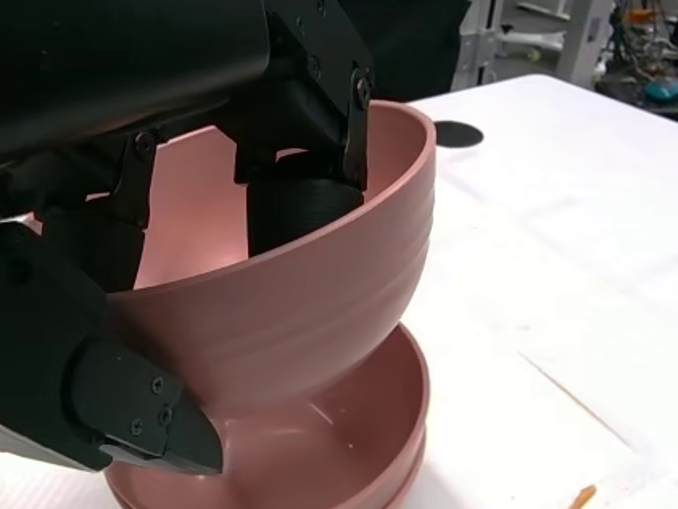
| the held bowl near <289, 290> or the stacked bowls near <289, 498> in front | held bowl |
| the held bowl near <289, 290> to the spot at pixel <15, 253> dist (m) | 0.055 |
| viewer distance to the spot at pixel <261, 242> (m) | 0.141 |
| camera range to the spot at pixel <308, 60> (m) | 0.115 |
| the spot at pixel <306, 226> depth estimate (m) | 0.137 |
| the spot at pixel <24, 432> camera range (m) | 0.086 |
